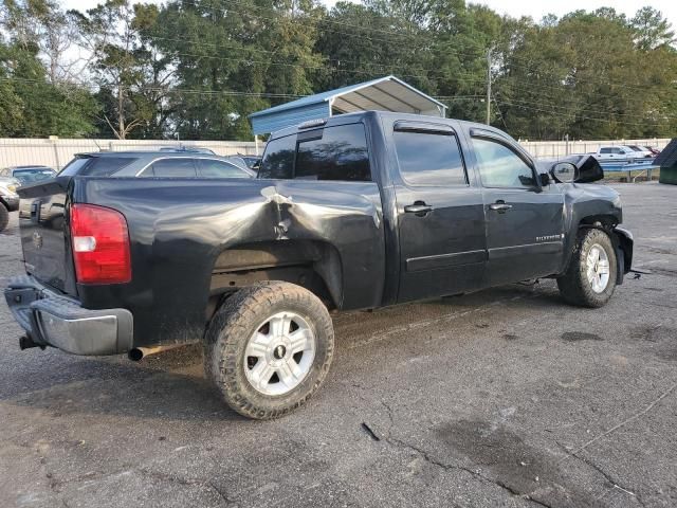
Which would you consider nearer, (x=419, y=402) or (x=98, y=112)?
(x=419, y=402)

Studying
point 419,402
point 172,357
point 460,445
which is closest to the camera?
point 460,445

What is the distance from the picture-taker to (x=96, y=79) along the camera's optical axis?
1569 inches

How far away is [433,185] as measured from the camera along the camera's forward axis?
3994 millimetres

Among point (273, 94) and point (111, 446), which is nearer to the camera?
point (111, 446)

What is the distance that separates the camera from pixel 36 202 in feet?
10.6

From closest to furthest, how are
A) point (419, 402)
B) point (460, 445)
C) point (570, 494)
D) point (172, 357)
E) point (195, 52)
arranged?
point (570, 494)
point (460, 445)
point (419, 402)
point (172, 357)
point (195, 52)

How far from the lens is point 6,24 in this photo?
35.1 meters

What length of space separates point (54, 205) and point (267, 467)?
1882 millimetres

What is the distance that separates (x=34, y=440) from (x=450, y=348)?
9.78 feet

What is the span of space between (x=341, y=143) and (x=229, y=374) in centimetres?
200

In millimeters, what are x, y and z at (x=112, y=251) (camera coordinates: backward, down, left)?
(-2648, -13, 1151)

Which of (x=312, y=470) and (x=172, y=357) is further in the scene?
(x=172, y=357)

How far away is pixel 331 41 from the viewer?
50312mm

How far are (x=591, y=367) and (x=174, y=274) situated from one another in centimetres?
303

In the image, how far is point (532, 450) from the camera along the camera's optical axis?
9.05 ft

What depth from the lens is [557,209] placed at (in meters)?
4.92

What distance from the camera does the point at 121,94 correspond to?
40.2 metres

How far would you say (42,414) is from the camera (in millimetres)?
3270

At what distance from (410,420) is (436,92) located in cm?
5405

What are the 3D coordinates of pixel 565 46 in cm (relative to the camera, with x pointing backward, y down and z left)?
(-5916, -2367, -2584)

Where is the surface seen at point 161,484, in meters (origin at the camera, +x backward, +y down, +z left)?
(-2.52, 1.12, 0.86)

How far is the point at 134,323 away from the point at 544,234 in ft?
12.0
